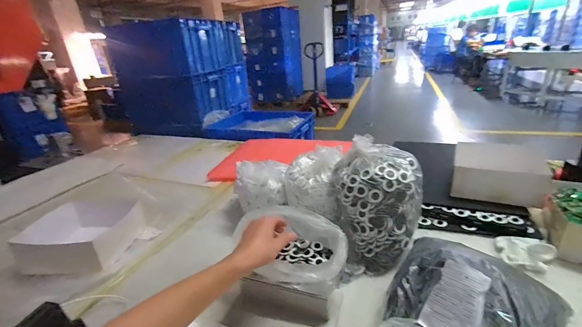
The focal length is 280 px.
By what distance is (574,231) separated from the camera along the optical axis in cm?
56.3

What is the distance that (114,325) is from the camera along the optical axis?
319 millimetres

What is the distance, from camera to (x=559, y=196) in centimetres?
66.2

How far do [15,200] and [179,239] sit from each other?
0.592 metres

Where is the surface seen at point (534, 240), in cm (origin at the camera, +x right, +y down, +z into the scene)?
(51.7, 16.3, 59.3)

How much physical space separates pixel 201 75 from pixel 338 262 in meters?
1.301

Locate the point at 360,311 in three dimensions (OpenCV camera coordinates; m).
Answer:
(0.135, 0.286, 0.541)

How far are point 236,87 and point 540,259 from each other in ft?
5.952

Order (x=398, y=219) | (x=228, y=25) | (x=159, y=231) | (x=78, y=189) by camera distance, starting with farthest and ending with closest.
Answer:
(x=228, y=25) → (x=78, y=189) → (x=159, y=231) → (x=398, y=219)

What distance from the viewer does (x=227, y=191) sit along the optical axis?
97.4 cm

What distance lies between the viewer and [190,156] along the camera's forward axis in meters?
1.241

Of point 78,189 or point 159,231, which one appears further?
point 78,189

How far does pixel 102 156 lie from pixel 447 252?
4.559 ft

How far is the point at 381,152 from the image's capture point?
0.621 metres

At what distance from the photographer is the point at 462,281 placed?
1.351 ft

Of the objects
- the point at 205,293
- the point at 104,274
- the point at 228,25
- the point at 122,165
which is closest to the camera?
the point at 205,293

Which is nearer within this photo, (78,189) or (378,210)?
(378,210)

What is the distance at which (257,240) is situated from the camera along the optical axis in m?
0.452

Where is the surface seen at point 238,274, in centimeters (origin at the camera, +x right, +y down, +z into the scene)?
(-7.8, 16.3, 41.2)

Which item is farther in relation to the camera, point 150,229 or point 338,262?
point 150,229

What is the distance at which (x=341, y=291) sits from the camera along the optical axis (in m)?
0.558
